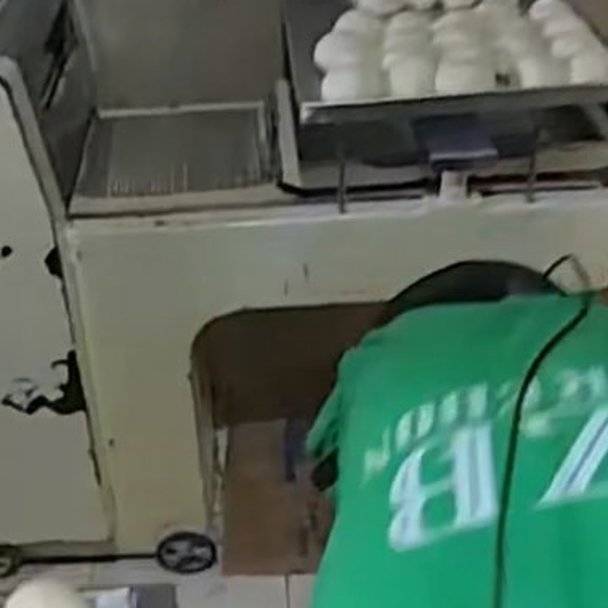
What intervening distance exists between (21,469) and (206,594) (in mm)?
532

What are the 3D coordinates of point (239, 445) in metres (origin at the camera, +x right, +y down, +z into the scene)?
(-0.161, 0.355, 2.528)

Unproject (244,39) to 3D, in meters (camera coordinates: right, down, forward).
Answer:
(-0.130, -0.551, 2.220)

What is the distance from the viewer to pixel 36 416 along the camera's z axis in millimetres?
1785

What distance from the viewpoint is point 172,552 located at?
205.4 cm

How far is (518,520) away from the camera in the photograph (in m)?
0.693

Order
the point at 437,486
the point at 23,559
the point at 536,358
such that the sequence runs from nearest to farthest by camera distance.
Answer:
the point at 437,486 < the point at 536,358 < the point at 23,559

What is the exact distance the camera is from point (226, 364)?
99.23 inches

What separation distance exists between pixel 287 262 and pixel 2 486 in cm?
68.8

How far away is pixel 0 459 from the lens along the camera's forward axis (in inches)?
71.38

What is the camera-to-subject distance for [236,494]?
2.536m

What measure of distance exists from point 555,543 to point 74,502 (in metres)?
1.383

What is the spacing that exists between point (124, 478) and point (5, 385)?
0.338 m

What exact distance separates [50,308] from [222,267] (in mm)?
302

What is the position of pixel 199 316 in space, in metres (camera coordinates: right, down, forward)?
(-0.186, 0.023, 1.804)

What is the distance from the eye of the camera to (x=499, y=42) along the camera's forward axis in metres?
1.612

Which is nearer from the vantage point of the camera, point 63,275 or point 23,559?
point 63,275

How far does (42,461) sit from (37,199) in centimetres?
52.8

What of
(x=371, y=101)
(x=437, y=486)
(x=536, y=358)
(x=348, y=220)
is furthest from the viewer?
(x=348, y=220)

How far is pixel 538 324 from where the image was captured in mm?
842

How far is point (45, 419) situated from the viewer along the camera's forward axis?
179.7cm

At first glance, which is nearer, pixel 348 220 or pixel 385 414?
pixel 385 414

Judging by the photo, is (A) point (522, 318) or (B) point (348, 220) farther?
(B) point (348, 220)
